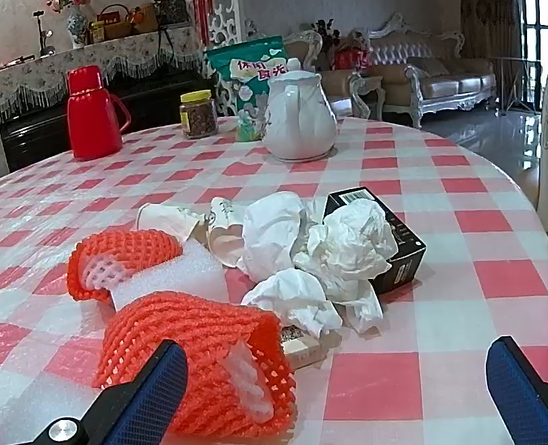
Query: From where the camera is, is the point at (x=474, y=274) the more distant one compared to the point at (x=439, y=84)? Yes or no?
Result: no
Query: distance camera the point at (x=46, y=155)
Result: 2.46 metres
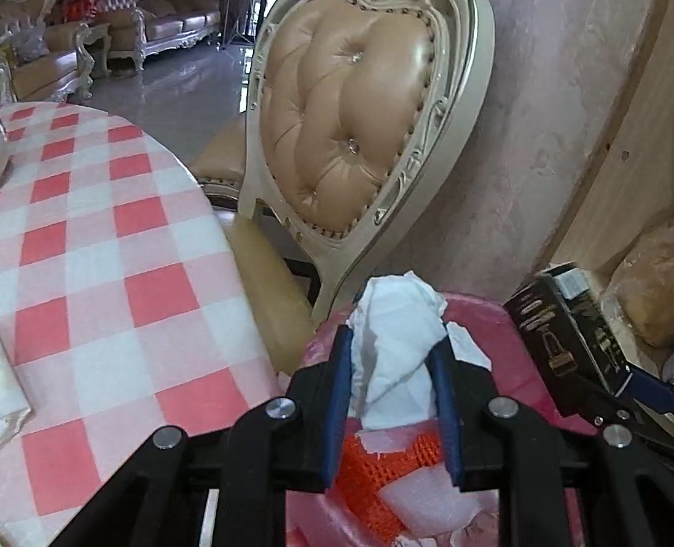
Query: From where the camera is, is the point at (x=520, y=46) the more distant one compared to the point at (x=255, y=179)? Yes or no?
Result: no
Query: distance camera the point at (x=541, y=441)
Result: 0.06 metres
